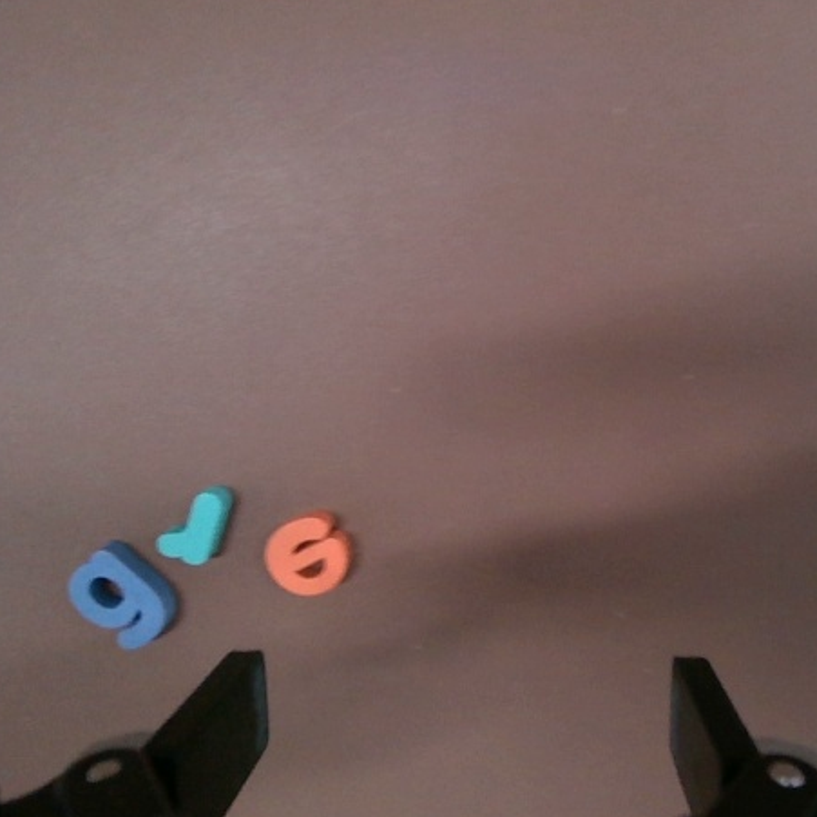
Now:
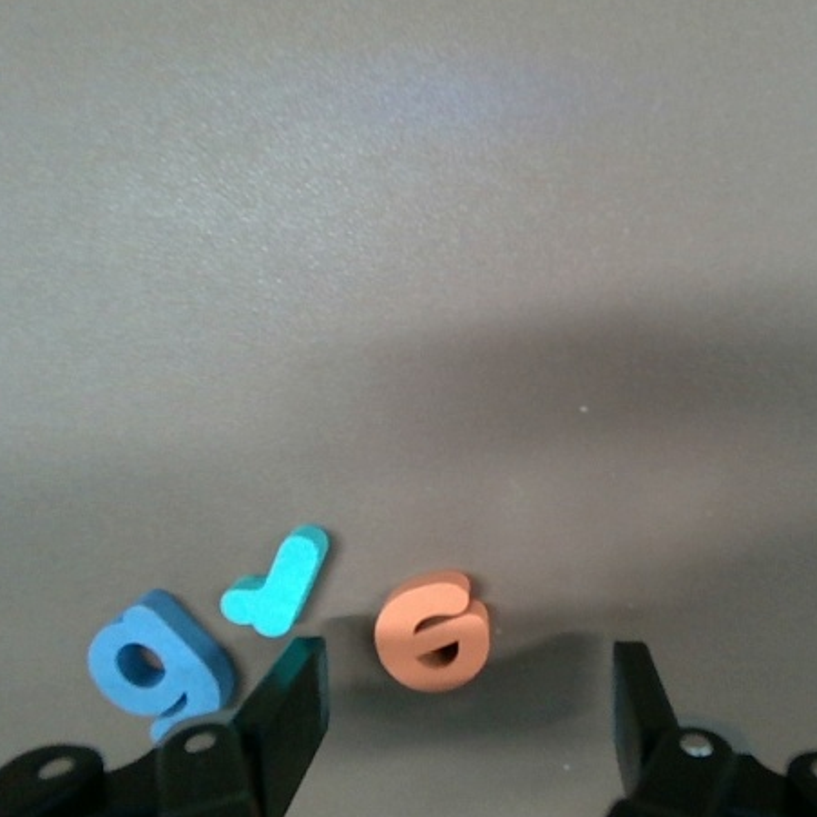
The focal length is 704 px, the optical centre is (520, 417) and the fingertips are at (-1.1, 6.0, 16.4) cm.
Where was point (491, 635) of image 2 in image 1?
[350, 554]
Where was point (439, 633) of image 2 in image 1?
[310, 553]
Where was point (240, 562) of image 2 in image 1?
[170, 515]
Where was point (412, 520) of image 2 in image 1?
[287, 477]
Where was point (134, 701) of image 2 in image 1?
[104, 619]
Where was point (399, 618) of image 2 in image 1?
[281, 544]
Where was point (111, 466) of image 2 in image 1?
[73, 455]
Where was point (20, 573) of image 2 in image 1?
[16, 535]
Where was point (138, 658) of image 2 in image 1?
[104, 588]
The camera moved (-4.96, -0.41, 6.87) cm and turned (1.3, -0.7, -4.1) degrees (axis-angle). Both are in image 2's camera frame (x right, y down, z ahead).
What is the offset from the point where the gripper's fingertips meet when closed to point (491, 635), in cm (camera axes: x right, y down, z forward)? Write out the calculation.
In image 1: (350, 554)
Lens distortion: small
Without the rotation = (350, 554) rotated by (-1.3, 0.7, 4.1) degrees = (348, 558)
Parallax in x = 348 - 491 = -143 px
Pixels from centre = 348 - 520 = -172 px
Depth = (focal length × move right - pixels from centre × move ahead) / parallax = (704 × (-4.96) - (-172) × 6.87) / (-143) = (-3491.84 - (-1181.64)) / (-143) = -2310.2 / (-143) = 16.2 cm
Right of the camera = (x - centre x) × depth / focal length = (491 - 520) × 16.2 / 704 = -0.7 cm
Down from the camera = (y - centre y) × depth / focal length = (635 - 417) × 16.2 / 704 = 5.0 cm
From the fingertips = (right, down, depth) - fingertips = (-0.7, 5.0, 16.2) - (-1.1, 6.0, 16.4) = (0.4, -1.0, -0.2) cm
Between the fingers? yes
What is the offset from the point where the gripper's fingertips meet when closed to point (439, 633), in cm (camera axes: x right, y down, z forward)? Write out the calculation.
In image 1: (310, 553)
Lens distortion: small
Without the rotation = (310, 553) rotated by (-1.3, 0.7, 4.1) degrees = (309, 554)
Parallax in x = 309 - 439 = -130 px
Pixels from centre = 309 - 520 = -211 px
Depth = (focal length × move right - pixels from centre × move ahead) / parallax = (704 × (-4.96) - (-211) × 6.87) / (-130) = (-3491.84 - (-1449.57)) / (-130) = -2042.27 / (-130) = 15.7 cm
Right of the camera = (x - centre x) × depth / focal length = (439 - 520) × 15.7 / 704 = -1.8 cm
Down from the camera = (y - centre y) × depth / focal length = (633 - 417) × 15.7 / 704 = 4.8 cm
From the fingertips = (right, down, depth) - fingertips = (-1.8, 4.8, 15.7) - (-1.1, 6.0, 16.4) = (-0.7, -1.2, -0.7) cm
Between the fingers? maybe
